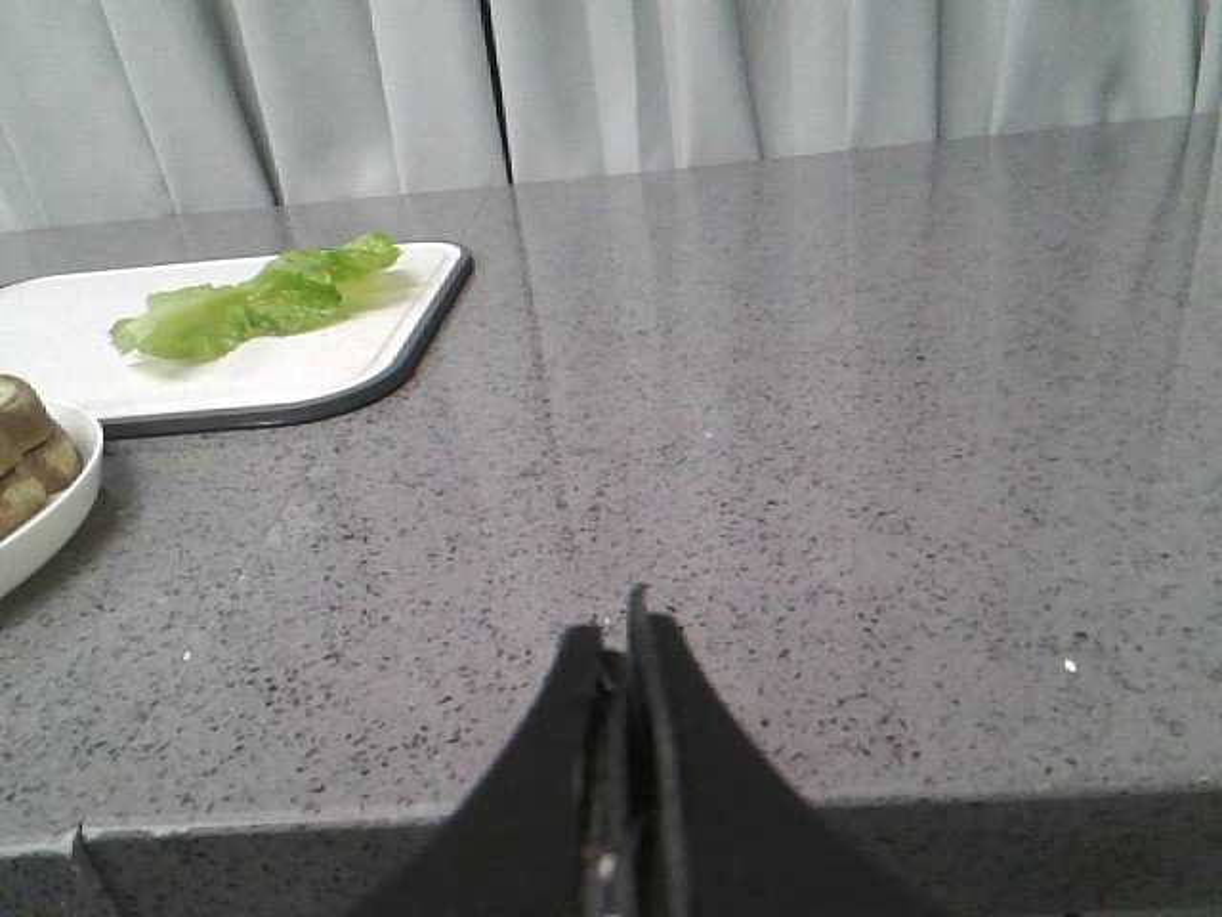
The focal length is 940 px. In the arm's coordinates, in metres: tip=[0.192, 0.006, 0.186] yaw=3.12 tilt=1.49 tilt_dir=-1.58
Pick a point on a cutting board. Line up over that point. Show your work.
Cutting board: pixel (289, 373)
Spot straight below the gripper: below the picture
Gap right in the picture ≈ -0.157 m
Gap up in the picture ≈ 0.301 m
Picture right, in the arm's axes = (cos(yaw), sin(yaw)) = (cos(3.12), sin(3.12)) = (-1.000, 0.022)
Picture up, in the arm's axes = (-sin(yaw), cos(yaw)) = (-0.022, -1.000)
Move = gap right × picture right + gap up × picture up = -0.157 × (-1.000, 0.022) + 0.301 × (-0.022, -1.000) = (0.150, -0.304) m
Goal = tip + move = (0.192, 0.006) + (0.150, -0.304) = (0.342, -0.298) m
Distance to move = √(0.150² + (-0.304)²) = 0.339 m
Already lined up (within 0.02 m)? 0.339 ≥ 0.02, so no
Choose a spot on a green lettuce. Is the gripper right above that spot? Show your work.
Green lettuce: pixel (258, 298)
Spot straight below the gripper: below the picture
Gap right in the picture ≈ -0.188 m
Gap up in the picture ≈ 0.369 m
Picture right, in the arm's axes = (cos(yaw), sin(yaw)) = (cos(3.12), sin(3.12)) = (-1.000, 0.022)
Picture up, in the arm's axes = (-sin(yaw), cos(yaw)) = (-0.022, -1.000)
Move = gap right × picture right + gap up × picture up = -0.188 × (-1.000, 0.022) + 0.369 × (-0.022, -1.000) = (0.180, -0.373) m
Goal = tip + move = (0.192, 0.006) + (0.180, -0.373) = (0.372, -0.367) m
Distance to move = √(0.180² + (-0.373)²) = 0.414 m
Lined up (within 0.02 m)? 0.414 ≥ 0.02, so no
